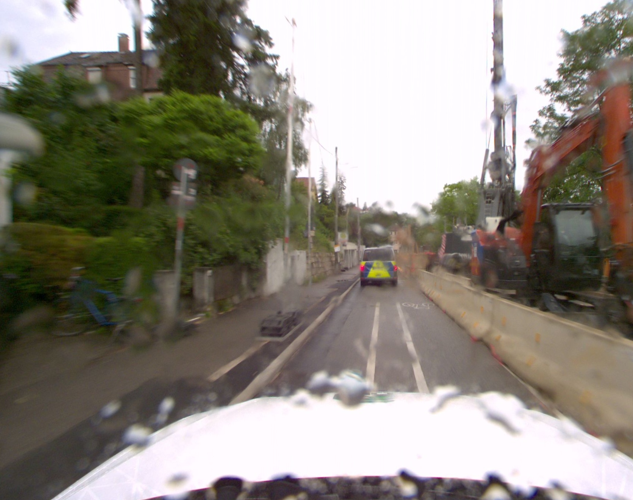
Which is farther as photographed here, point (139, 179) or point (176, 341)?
point (139, 179)

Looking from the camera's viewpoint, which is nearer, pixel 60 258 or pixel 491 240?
pixel 60 258

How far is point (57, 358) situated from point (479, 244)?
8268 millimetres

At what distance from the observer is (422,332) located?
6.92m

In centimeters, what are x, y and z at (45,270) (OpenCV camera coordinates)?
(-480, 37, 721)

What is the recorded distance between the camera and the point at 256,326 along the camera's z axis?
753 cm

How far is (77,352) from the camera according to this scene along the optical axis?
5.57 metres

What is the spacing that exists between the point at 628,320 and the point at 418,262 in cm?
1532

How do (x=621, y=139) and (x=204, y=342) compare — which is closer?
(x=621, y=139)

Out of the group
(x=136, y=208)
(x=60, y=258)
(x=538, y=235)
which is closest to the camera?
(x=60, y=258)

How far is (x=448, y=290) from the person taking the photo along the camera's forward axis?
9.94 metres

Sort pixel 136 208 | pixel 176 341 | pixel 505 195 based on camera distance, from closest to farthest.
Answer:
1. pixel 176 341
2. pixel 136 208
3. pixel 505 195

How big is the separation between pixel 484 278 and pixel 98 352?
24.7 feet

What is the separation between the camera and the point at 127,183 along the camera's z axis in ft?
42.0

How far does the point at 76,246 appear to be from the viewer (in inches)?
265

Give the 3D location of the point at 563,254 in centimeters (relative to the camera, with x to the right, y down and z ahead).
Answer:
(526, 10, 725)

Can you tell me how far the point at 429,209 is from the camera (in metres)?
48.1

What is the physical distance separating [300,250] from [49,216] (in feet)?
31.0

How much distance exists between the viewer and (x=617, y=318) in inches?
175

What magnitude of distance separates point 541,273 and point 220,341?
21.9 ft

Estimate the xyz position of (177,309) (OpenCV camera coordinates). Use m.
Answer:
(-2.39, 1.03, 6.73)

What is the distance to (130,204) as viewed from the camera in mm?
12748

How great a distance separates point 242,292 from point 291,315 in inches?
144
